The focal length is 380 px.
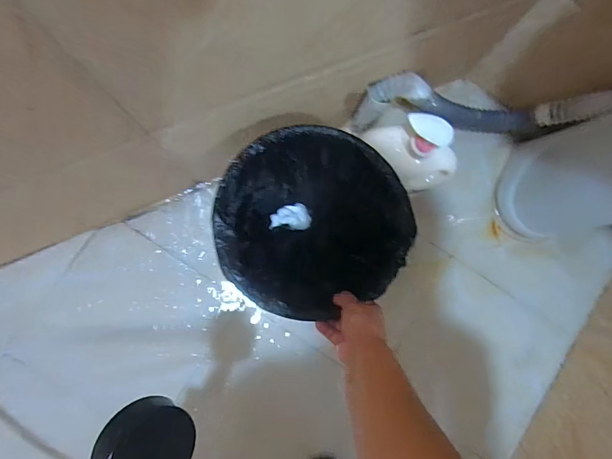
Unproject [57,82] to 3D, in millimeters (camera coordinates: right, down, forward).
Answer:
(-198, -118, 307)

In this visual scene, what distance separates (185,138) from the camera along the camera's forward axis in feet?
1.624

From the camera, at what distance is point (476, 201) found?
745 mm

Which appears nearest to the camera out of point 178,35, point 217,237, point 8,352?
point 178,35

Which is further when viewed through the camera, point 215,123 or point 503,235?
point 503,235

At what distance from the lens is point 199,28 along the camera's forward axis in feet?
0.997

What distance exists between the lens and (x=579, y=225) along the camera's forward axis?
2.301 ft

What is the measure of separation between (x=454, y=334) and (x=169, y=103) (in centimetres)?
65.1

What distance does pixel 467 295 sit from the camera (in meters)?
0.744

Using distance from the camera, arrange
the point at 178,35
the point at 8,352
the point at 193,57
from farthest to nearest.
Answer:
the point at 8,352, the point at 193,57, the point at 178,35

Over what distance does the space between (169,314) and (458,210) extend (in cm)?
58.5

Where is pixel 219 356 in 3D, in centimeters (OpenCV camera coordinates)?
(-15.9, 23.5, 70.2)

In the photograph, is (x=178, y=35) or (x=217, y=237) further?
(x=217, y=237)

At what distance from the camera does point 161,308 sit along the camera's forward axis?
2.279 ft

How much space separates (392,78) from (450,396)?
59.9cm

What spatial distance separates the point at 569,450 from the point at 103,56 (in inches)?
33.65

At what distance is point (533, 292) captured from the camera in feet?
2.469

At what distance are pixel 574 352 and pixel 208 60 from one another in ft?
2.705

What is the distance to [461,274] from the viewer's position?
745 millimetres

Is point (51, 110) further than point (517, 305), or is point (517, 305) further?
point (517, 305)

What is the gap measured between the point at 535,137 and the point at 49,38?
72.7 centimetres

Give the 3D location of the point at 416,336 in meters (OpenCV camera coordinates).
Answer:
(0.220, 0.214, 0.749)

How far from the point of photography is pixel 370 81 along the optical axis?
1.931 feet
